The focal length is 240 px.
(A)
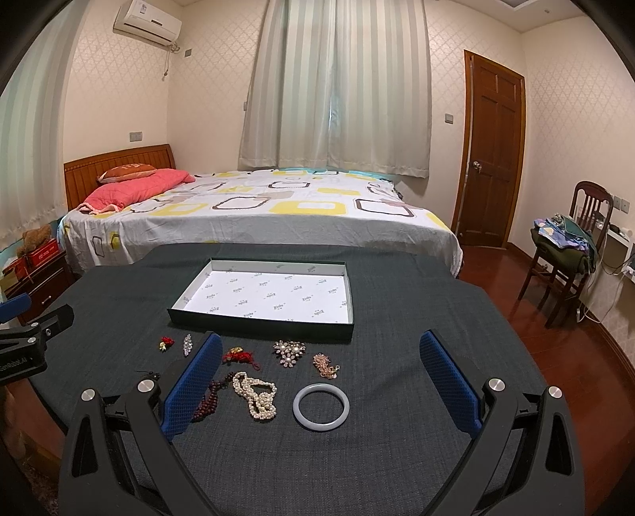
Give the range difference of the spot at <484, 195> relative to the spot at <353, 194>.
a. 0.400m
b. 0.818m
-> b.
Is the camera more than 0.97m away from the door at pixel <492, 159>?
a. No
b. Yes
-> b.
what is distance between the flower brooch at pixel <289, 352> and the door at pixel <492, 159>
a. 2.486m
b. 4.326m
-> a.
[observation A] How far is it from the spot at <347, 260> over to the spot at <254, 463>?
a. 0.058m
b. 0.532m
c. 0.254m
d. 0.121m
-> b.
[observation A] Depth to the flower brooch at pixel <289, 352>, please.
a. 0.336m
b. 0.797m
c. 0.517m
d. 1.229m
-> a.
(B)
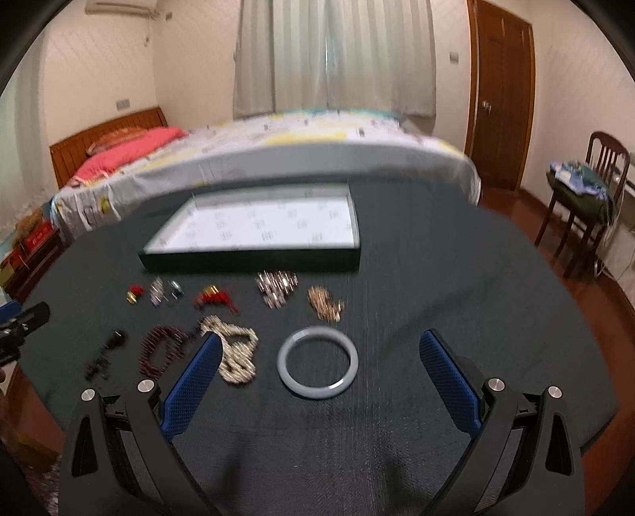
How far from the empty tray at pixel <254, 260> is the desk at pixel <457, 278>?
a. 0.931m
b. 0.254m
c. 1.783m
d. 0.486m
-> b.
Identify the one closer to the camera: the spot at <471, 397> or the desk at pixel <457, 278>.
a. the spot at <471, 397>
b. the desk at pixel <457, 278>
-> a.
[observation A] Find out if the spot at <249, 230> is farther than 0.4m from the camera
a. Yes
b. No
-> a.
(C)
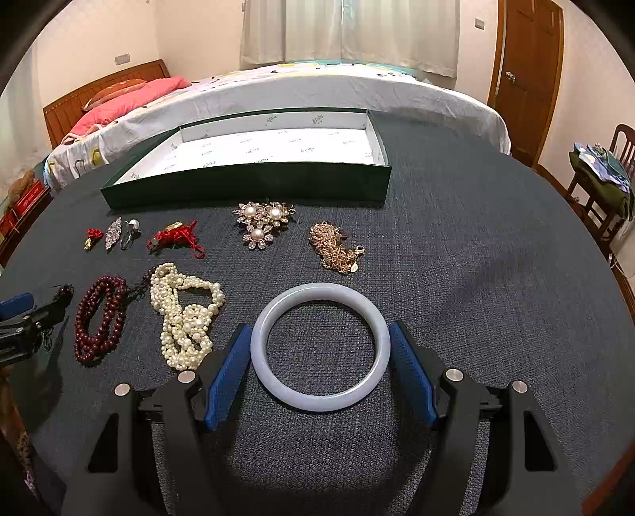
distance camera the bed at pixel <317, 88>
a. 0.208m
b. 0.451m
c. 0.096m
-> b.
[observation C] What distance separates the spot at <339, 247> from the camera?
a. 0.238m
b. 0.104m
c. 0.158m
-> c.
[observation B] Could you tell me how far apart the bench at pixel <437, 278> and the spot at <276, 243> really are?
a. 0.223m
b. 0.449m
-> a.
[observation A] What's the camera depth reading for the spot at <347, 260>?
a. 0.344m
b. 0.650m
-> b.
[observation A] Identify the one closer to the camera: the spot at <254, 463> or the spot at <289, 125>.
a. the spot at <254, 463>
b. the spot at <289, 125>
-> a.
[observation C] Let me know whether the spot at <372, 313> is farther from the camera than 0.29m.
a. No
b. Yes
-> a.
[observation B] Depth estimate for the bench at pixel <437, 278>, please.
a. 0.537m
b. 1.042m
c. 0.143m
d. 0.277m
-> d.
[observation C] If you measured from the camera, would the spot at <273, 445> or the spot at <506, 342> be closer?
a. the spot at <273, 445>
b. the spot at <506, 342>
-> a.
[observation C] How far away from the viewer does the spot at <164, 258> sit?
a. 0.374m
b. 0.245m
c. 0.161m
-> c.
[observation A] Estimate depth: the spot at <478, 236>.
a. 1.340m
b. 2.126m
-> b.
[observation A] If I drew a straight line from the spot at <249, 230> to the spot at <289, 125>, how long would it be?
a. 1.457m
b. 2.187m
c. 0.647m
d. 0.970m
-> a.
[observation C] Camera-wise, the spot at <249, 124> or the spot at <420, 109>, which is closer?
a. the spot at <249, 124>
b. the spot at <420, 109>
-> a.
